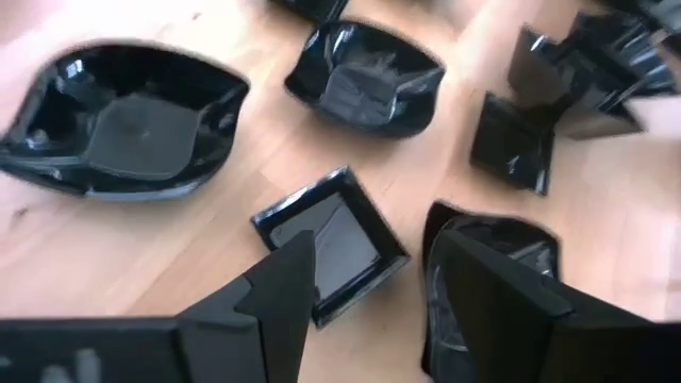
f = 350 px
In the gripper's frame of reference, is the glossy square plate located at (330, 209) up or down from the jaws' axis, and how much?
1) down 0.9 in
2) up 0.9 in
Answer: 1) down 0.9 in
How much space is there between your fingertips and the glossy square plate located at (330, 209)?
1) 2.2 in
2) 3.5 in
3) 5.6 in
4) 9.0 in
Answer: 2) 3.5 in
